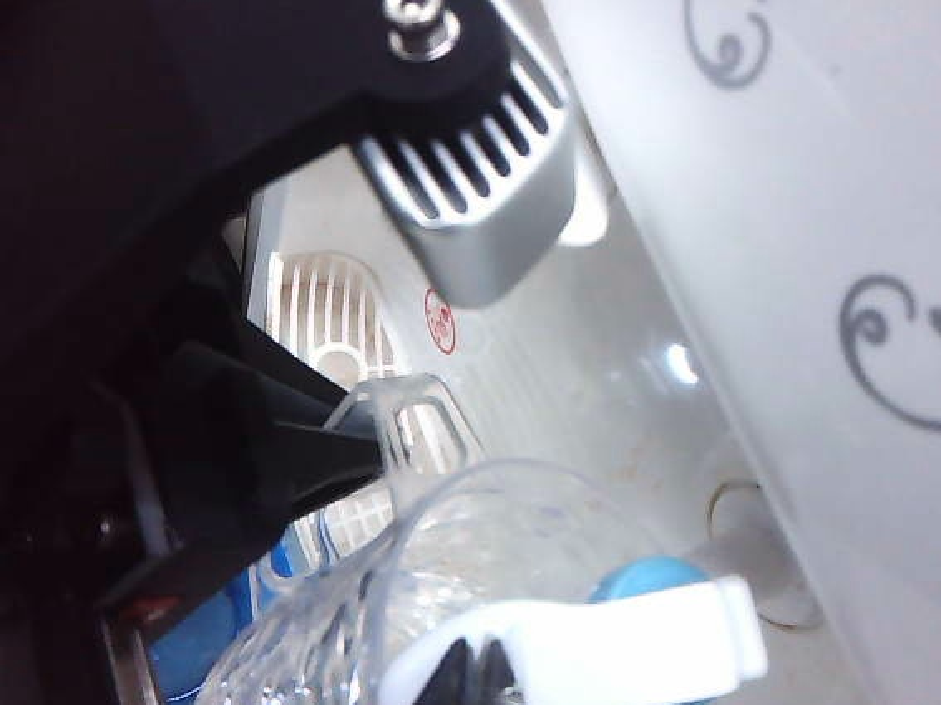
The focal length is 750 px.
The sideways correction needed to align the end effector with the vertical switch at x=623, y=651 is 2.0 cm right.
